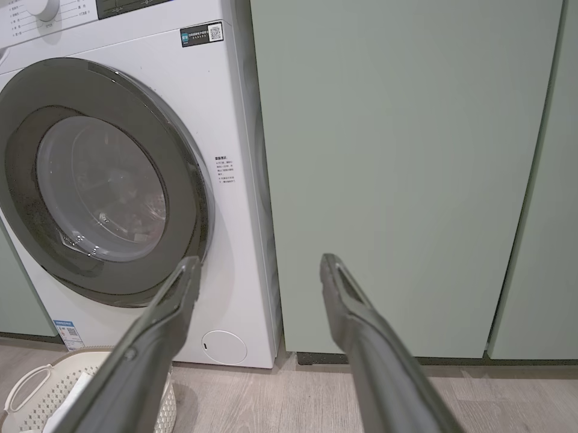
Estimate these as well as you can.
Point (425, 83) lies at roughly 45.6 centimetres from the camera.
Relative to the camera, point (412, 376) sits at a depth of 6.6 centimetres.
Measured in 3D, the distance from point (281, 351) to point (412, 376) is 79.4 centimetres.
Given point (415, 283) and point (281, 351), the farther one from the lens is point (281, 351).
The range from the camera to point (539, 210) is 51.8 centimetres.
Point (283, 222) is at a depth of 55.5 centimetres.
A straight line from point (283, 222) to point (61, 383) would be 61.9 centimetres long.
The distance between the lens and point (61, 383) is 59.6 centimetres.
